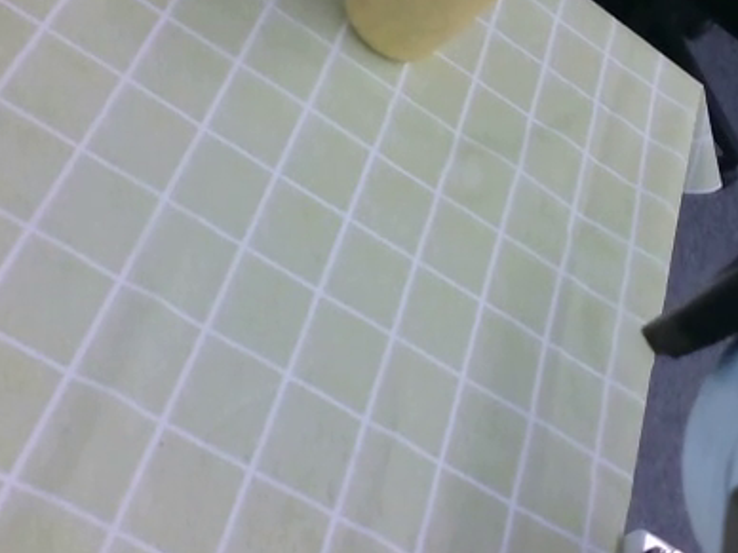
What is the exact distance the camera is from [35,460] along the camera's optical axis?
43.0 centimetres

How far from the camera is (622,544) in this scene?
558mm

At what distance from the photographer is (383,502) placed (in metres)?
0.498

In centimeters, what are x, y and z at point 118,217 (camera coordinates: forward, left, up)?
(50.9, 10.9, 2.6)

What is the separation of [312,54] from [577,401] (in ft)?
0.774

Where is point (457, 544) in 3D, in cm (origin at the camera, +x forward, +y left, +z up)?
(50.6, -3.9, -11.8)

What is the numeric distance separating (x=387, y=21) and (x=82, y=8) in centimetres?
16.7

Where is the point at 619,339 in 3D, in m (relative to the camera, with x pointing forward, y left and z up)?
(0.638, -0.138, -0.035)

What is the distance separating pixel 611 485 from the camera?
1.884 ft

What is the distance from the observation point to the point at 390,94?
651 millimetres

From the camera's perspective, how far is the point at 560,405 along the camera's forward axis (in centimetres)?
58.6

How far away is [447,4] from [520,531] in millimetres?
280

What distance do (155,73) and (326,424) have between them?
19.6 cm

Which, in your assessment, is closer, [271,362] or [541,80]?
[271,362]

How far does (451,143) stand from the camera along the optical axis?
0.655m

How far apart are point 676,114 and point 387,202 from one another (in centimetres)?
29.1

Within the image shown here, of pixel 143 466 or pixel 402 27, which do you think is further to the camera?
pixel 402 27

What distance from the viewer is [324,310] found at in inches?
21.27

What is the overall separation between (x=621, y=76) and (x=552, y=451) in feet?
1.062

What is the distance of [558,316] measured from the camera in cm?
62.2
